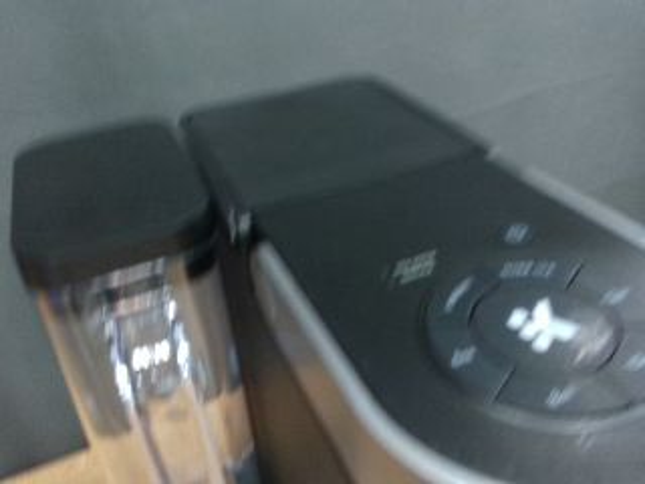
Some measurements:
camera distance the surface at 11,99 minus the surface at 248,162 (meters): 0.149
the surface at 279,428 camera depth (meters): 0.263
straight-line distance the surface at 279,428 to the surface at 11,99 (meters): 0.315
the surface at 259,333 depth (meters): 0.249
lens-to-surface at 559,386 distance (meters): 0.155
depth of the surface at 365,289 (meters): 0.195
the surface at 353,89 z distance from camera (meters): 0.350
